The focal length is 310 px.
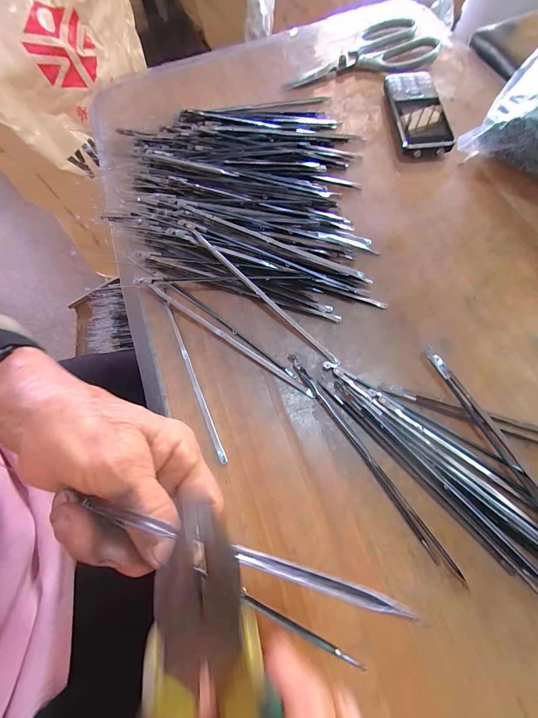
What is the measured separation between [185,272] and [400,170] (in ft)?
0.820

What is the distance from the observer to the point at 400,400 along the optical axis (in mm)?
236

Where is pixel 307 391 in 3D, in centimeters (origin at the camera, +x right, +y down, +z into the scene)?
(3.1, 2.6, 24.8)

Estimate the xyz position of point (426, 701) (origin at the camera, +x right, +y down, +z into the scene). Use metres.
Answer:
(0.091, 0.197, 0.185)

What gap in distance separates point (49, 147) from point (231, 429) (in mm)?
660

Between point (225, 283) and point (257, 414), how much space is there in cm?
12.2

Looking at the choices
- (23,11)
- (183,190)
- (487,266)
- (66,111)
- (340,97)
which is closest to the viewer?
(487,266)

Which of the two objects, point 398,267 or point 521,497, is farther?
point 398,267

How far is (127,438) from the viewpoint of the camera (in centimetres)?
16.2

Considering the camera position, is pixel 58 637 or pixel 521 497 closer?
pixel 521 497

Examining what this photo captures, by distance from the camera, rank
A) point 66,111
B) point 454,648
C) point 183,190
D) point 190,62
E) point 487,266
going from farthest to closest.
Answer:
point 66,111 > point 190,62 > point 183,190 > point 487,266 > point 454,648

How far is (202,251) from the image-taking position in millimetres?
288

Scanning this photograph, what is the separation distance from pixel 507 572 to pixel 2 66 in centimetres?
84.6

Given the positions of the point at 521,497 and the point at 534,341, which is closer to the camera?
the point at 521,497

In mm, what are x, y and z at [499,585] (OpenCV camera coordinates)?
(142, 139, 194)

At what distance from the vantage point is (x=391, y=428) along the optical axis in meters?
0.228

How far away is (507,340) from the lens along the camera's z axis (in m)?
0.250

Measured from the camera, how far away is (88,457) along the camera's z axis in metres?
0.151

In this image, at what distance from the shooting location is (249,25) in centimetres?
52.9

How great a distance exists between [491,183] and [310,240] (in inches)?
8.04

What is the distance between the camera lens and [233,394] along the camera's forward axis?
0.837 feet

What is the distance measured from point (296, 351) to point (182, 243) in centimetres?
14.8

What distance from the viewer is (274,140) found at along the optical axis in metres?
0.327
